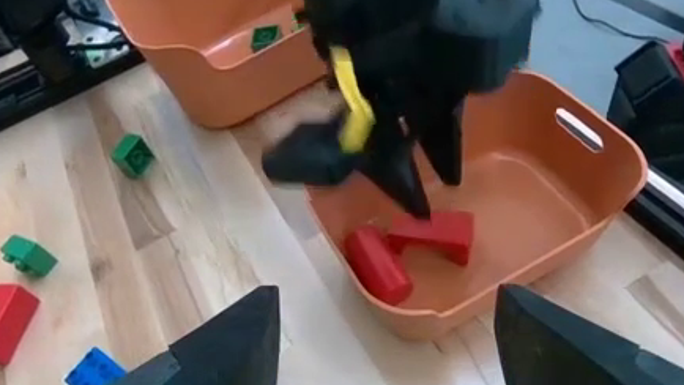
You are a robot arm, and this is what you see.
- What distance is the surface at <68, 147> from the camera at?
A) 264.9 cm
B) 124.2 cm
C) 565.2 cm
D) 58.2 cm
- D)
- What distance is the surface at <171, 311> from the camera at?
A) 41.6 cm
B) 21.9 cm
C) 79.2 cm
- A)
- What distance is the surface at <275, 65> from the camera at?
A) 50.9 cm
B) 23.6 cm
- A)
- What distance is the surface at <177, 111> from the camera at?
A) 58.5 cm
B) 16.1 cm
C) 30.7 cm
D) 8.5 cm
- A)
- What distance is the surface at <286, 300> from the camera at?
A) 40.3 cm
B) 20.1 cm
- A)
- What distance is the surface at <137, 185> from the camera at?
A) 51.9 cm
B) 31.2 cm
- A)
